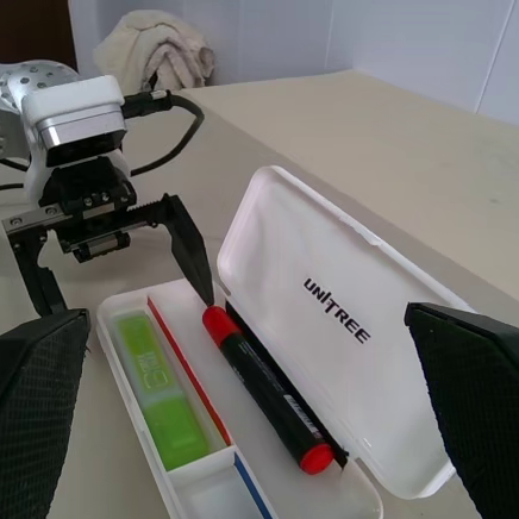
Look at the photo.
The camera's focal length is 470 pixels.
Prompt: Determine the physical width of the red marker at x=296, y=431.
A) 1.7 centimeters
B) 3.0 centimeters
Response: A)

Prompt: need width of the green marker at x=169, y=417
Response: 2.3 centimeters

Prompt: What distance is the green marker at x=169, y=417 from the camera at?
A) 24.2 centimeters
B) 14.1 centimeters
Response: A)

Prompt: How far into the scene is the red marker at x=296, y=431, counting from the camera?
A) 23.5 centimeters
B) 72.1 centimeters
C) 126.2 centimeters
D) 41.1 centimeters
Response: A)

